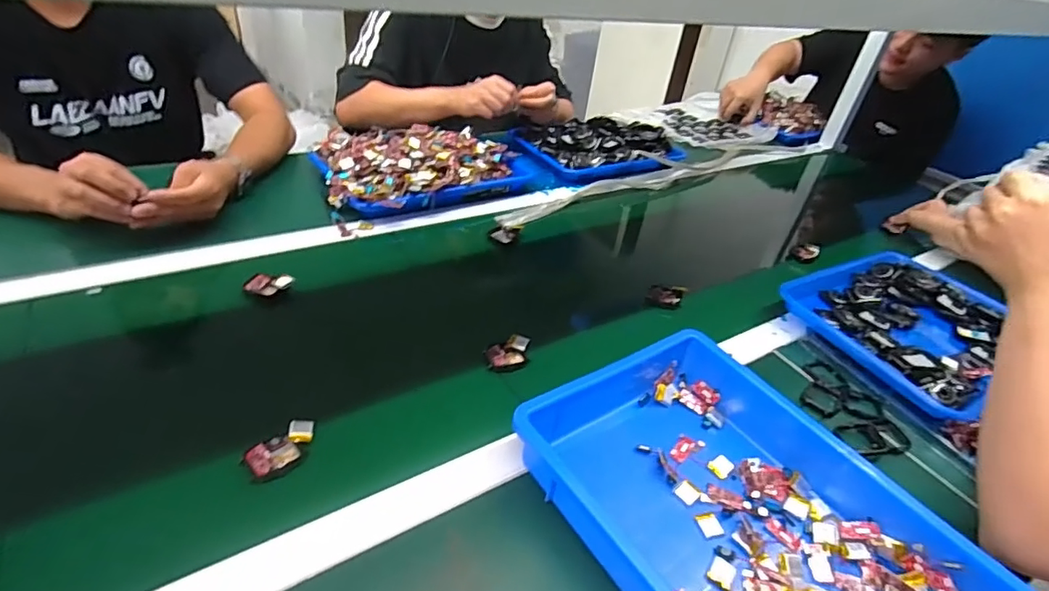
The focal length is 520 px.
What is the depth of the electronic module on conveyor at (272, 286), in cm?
63.6
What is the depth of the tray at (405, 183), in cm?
89.8
